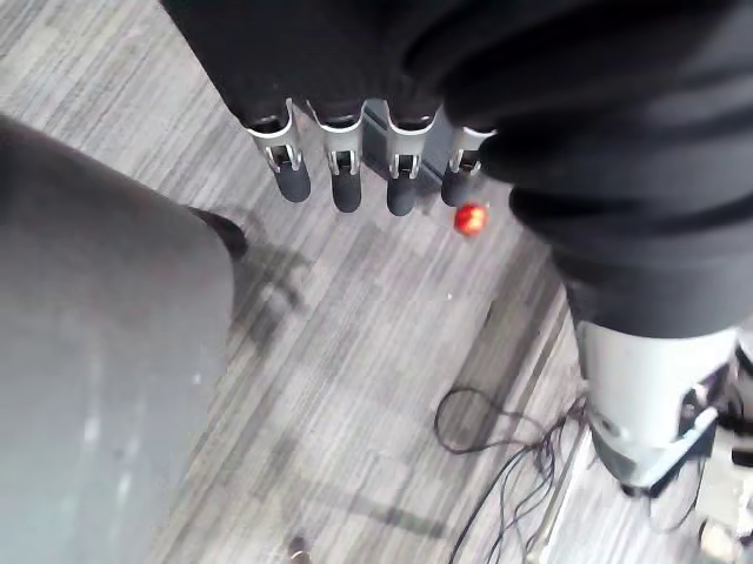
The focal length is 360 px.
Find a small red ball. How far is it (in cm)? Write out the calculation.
Location: (472, 216)
Opposite edges: (454, 219), (487, 219)
Size in the image = 487 - 454 = 33 px
Physical size: about 6.7 cm
Depth = focal length * physical size / size in the image = 360 * 6.7 / 33 = 73.1 cm
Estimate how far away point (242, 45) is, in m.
0.074
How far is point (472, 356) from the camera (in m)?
0.822
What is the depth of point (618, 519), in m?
1.101
